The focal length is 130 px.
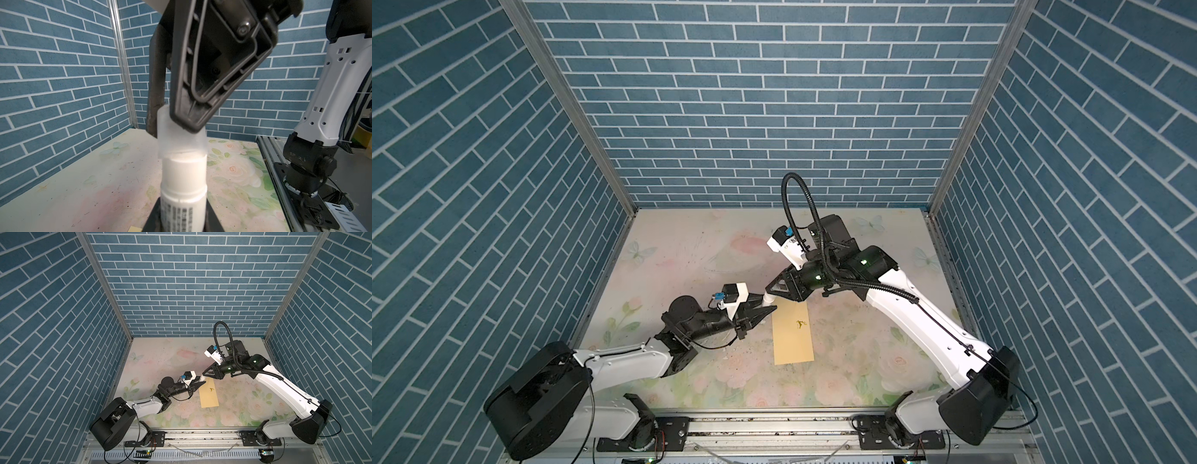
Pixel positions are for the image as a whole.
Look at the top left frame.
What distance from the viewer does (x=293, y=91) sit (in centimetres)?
54.2

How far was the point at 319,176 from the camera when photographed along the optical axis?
0.297 m

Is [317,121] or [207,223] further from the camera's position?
[317,121]

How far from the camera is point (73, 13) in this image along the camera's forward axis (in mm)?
494

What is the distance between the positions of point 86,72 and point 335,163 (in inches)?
32.99

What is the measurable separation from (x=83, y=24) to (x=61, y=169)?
54.5 centimetres

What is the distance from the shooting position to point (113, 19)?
0.639 meters

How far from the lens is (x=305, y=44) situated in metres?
0.480

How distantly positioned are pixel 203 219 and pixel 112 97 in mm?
755

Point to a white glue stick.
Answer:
(184,180)

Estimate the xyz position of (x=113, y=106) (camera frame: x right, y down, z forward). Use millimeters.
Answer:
(-367, -106, 701)

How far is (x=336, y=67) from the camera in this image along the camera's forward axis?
246 millimetres

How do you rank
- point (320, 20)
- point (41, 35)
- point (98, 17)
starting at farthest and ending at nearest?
point (98, 17)
point (320, 20)
point (41, 35)

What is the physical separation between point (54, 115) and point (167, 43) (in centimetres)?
57.5

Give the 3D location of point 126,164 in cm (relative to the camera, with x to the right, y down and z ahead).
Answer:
(-20.8, 13.3, 49.7)

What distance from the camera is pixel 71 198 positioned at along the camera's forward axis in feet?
1.213

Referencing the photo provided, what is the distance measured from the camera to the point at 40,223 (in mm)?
309

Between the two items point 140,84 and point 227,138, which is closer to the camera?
point 227,138
